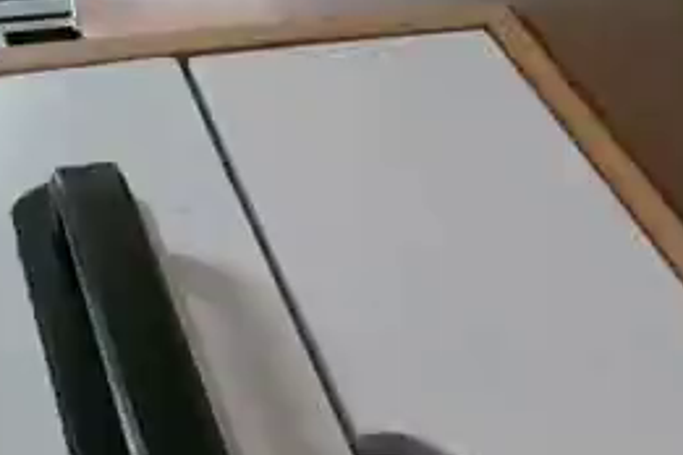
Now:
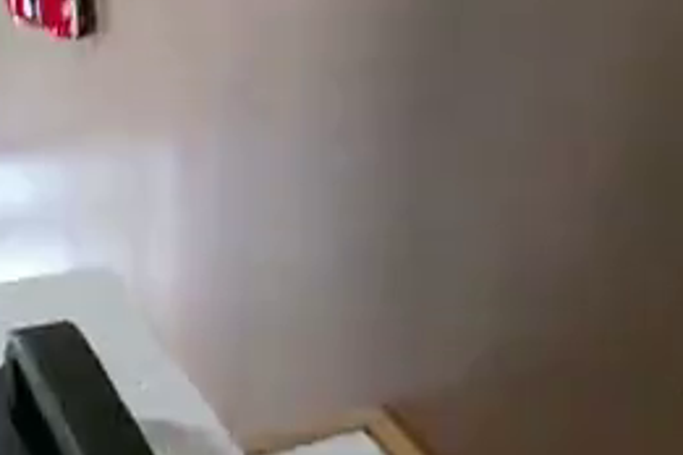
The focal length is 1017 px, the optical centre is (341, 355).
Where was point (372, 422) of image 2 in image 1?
[495, 21]
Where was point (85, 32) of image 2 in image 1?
out of view
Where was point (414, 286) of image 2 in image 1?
out of view
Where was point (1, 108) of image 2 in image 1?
out of view
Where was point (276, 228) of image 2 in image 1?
out of view
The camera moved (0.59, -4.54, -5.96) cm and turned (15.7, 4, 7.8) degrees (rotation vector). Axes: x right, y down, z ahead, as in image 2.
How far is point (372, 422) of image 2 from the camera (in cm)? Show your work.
Same point in image 1: (495, 21)
Lens distortion: small
Without the rotation = (495, 21) rotated by (-15.7, -4, -7.8) degrees = (391, 300)
Parallax in y = 300 - 422 = -122 px
Pixels from centre = 300 - 355 = -55 px
Depth = (focal length × move down - pixels from centre × move ahead) / parallax = (1017 × (-4.54) - (-55) × (-5.96)) / (-122) = (-4617.18 - 327.8) / (-122) = -4944.98 / (-122) = 40.5 cm
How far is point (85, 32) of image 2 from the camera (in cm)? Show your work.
Same point in image 1: out of view, so can't triangulate
Depth by eye ≈ 67.9 cm
